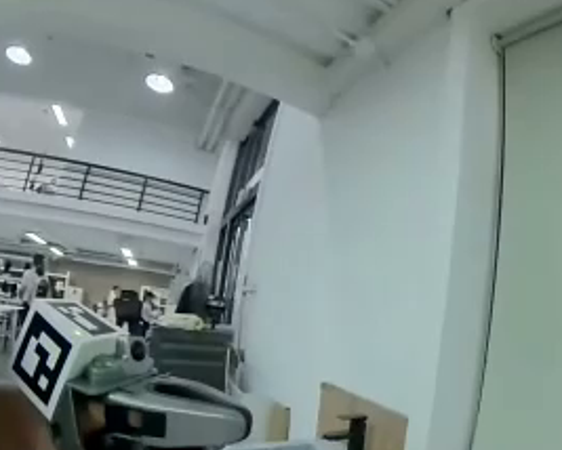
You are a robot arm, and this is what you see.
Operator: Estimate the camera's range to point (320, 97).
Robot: 2.184 meters
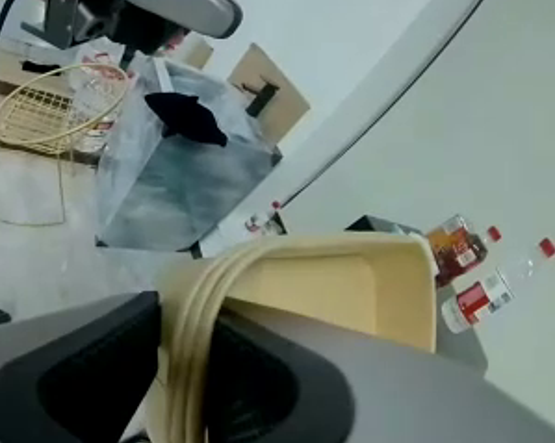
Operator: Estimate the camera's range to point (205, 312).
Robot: 0.094 meters
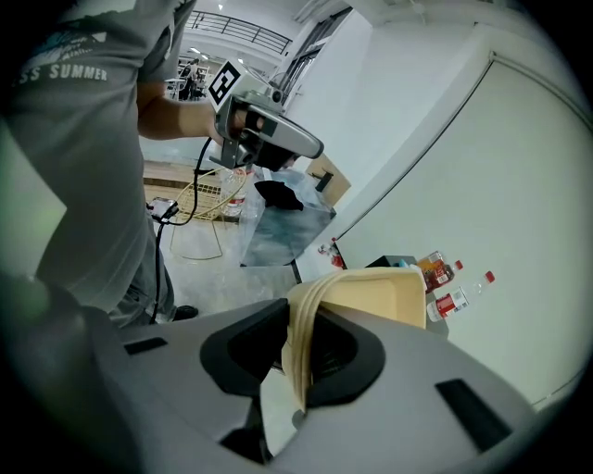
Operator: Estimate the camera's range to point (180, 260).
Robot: 0.975 meters
